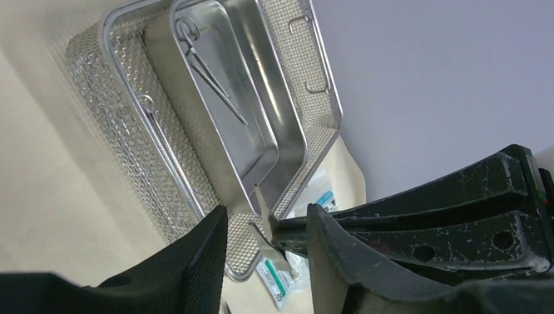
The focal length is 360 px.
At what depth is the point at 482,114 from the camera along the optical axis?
2.142 feet

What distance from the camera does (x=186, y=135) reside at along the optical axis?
1.216 ft

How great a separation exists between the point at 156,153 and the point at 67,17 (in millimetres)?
133

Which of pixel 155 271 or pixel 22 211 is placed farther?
pixel 22 211

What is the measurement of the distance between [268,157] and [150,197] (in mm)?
211

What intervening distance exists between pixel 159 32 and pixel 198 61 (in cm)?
7.9

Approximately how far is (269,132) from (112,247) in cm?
26.6

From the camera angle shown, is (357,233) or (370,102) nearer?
(357,233)

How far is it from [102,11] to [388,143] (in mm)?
601

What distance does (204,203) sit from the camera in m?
0.385

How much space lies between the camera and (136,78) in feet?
1.066

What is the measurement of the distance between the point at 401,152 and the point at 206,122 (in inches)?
20.88

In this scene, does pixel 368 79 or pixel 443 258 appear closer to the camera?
pixel 443 258

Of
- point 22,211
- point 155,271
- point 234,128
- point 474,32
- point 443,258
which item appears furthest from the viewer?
point 474,32

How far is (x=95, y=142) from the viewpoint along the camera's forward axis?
0.288 metres

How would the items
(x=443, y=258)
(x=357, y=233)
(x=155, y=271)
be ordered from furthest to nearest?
(x=357, y=233)
(x=443, y=258)
(x=155, y=271)

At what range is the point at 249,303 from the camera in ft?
1.445

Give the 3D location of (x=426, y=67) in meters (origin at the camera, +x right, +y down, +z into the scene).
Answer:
(0.266, -0.160, 0.650)

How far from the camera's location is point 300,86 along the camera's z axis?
57.4cm

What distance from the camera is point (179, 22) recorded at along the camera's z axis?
371 mm

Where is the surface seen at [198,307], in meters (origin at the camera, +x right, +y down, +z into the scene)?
(-0.017, 0.033, 0.077)

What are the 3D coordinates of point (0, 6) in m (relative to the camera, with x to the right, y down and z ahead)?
(-0.189, -0.103, 0.240)

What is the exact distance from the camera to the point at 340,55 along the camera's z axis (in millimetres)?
701
